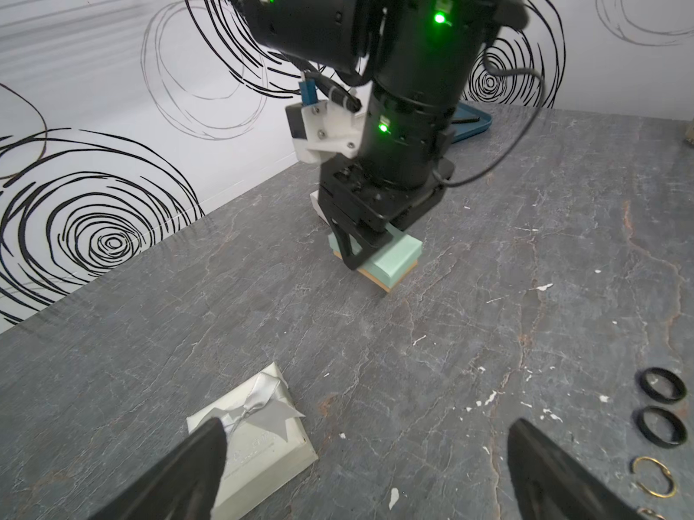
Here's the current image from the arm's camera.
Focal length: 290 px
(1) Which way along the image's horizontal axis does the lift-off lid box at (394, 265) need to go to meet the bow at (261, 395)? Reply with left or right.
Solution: left
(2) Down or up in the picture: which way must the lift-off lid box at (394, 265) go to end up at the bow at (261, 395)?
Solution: down
